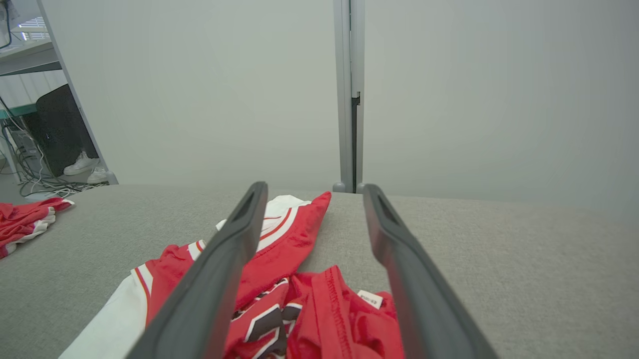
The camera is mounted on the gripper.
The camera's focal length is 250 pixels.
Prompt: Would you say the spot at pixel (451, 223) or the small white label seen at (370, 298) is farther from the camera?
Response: the spot at pixel (451, 223)

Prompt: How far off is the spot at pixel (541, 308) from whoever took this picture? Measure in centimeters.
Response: around 20.4 cm

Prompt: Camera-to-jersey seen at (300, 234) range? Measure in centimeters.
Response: around 26.6 cm

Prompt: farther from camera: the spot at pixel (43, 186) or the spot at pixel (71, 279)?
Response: the spot at pixel (43, 186)

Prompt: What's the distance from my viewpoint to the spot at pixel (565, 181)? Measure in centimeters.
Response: around 55.6 cm

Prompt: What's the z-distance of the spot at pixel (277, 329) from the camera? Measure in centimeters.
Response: around 17.0 cm

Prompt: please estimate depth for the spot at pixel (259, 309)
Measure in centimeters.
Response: around 17.4 cm

